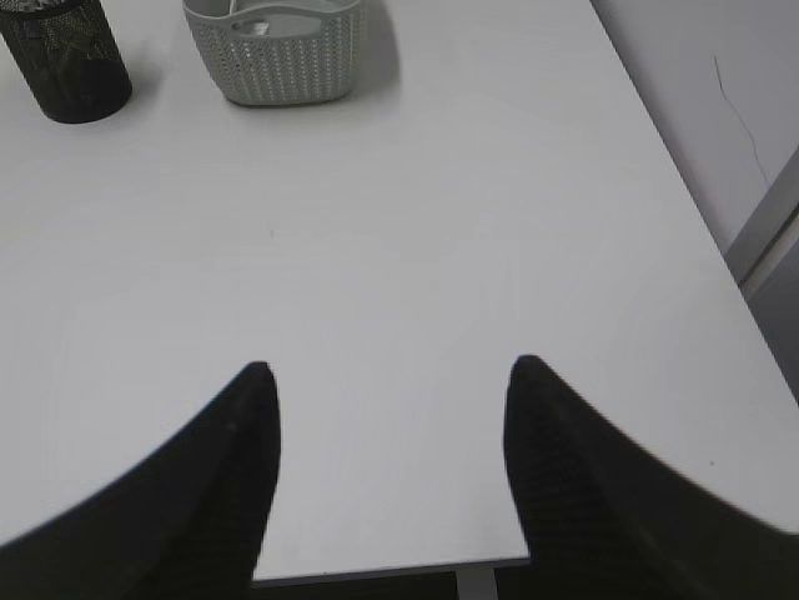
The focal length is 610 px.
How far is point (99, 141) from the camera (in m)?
0.504
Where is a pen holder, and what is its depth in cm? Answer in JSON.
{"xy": [66, 60], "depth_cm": 48.2}
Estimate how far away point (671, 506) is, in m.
0.072
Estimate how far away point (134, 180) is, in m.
0.478
